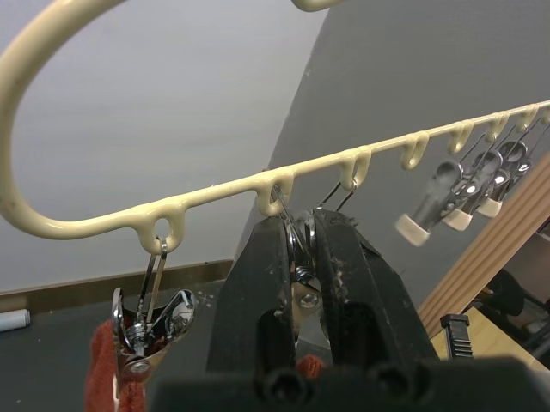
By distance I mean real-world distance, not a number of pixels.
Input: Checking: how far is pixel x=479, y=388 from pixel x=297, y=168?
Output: It's about 3.1 in.
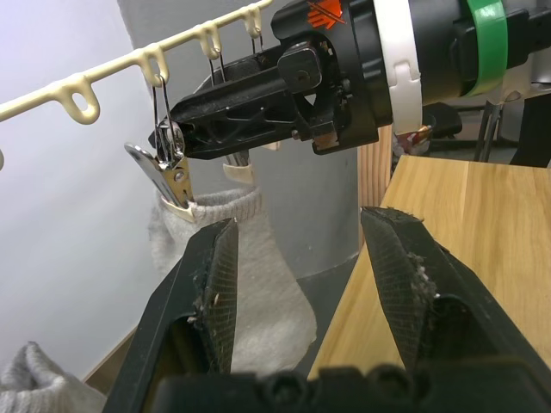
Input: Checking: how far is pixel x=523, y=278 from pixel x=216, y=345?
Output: It's about 14.1 in.
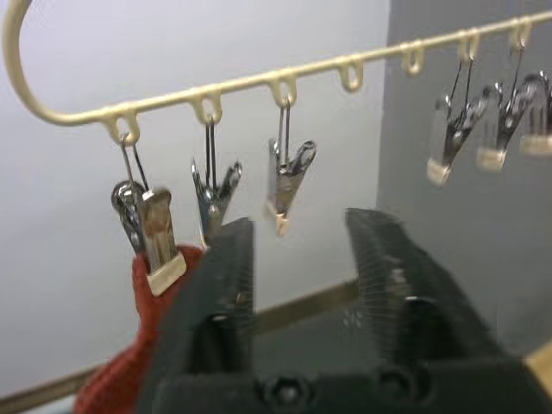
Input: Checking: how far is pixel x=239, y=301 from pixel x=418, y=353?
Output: It's about 1.5 in.
